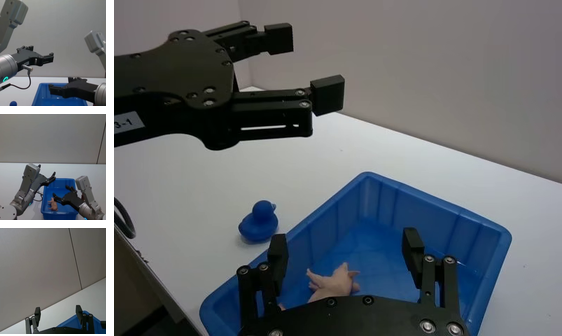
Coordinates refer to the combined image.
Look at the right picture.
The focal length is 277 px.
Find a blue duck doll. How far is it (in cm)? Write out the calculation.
Location: (260, 222)
Opposite edges: (247, 240), (275, 205)
Size in the image = √((275 - 247)² + (240 - 205)²) = 45 px
True size ≈ 5.5 cm
Distance = focal length · true size / size in the image = 277 · 5.5 / 45 = 33.9 cm
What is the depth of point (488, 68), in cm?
44.3
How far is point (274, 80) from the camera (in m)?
0.78
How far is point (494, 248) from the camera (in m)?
0.27
